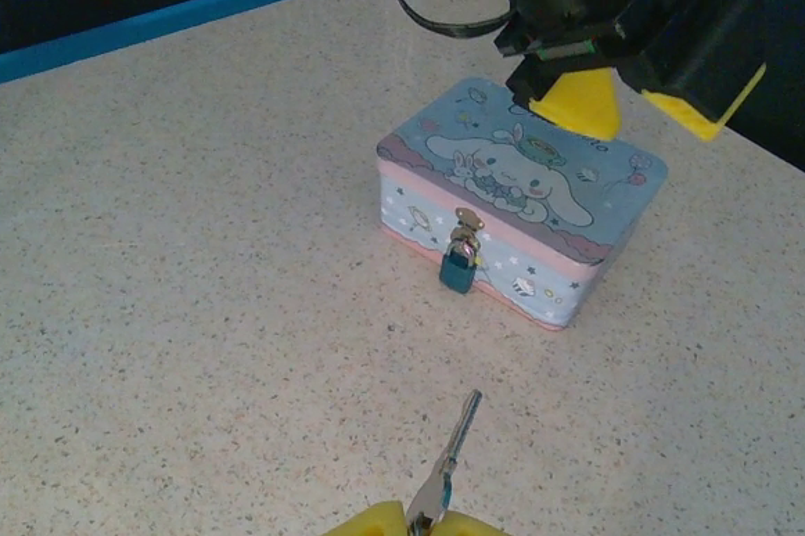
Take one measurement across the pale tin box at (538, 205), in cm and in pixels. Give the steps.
Real size ≈ 17.6 cm
Endpoints: (403, 124), (617, 253)
Size in the image = √((617 - 403)² + (253 - 124)²) = 250 px
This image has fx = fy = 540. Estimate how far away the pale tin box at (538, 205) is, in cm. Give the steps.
Distance from the camera = focal length · real size / size in the image = 540 · 17.6 / 250 = 38.0 cm
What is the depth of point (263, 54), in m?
0.573
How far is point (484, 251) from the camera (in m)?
0.372
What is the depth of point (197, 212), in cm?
43.8
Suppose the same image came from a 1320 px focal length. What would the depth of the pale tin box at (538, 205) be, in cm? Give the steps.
Distance from the camera = focal length · real size / size in the image = 1320 · 17.6 / 250 = 92.9 cm
